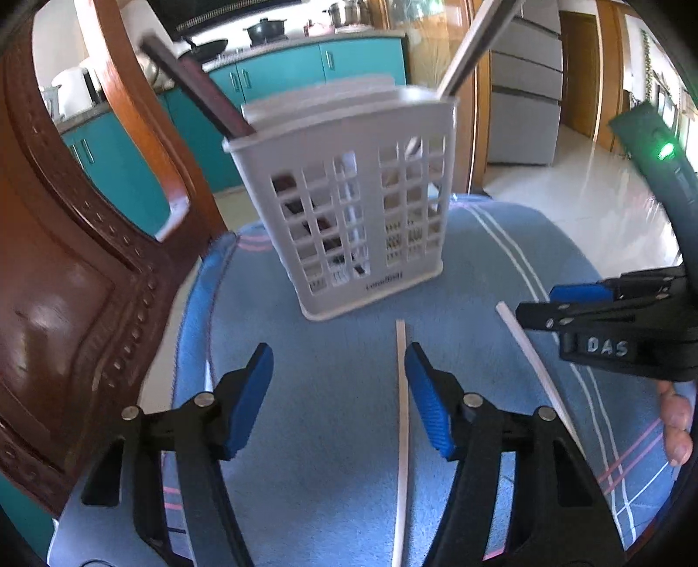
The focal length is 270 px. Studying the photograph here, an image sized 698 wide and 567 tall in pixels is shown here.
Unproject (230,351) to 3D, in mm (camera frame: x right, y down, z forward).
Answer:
(-89, 57, 204)

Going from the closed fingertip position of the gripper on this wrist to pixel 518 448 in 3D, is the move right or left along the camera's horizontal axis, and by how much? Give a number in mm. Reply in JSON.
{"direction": "right", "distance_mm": 55}

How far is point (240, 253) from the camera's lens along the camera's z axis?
0.914 feet

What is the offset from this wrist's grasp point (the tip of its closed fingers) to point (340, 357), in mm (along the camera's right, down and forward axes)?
(1, 21, 64)

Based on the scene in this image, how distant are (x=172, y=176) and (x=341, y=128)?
17.8 centimetres

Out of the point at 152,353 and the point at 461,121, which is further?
the point at 461,121

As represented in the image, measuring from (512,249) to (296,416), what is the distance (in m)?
0.252

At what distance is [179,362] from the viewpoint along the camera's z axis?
0.193m

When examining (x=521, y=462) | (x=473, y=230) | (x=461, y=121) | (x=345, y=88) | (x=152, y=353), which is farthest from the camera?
(x=461, y=121)

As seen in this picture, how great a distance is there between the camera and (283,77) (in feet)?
3.342

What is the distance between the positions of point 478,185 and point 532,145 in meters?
0.675

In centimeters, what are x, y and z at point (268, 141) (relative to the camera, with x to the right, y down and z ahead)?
(-3.6, -7.1, 12.0)

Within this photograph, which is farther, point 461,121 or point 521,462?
point 461,121

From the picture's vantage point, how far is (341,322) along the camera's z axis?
21.7 cm

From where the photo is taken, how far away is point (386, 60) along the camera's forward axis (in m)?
1.000

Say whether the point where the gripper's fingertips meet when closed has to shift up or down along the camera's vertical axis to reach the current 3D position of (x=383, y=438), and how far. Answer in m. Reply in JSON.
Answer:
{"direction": "down", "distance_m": 0.064}

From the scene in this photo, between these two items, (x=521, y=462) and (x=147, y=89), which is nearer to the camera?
(x=521, y=462)

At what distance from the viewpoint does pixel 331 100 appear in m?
0.173

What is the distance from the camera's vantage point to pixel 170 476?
131mm

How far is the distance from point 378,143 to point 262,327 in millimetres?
169

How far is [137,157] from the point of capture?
0.793 metres

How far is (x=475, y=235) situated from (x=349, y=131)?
0.192 m

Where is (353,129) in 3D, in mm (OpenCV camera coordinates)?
(8, -82, 128)

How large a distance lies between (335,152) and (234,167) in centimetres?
144.8

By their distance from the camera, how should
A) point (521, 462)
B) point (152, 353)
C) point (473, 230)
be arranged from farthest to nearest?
1. point (473, 230)
2. point (152, 353)
3. point (521, 462)

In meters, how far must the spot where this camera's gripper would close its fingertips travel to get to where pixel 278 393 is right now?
0.079

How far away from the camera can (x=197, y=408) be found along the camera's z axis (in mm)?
67
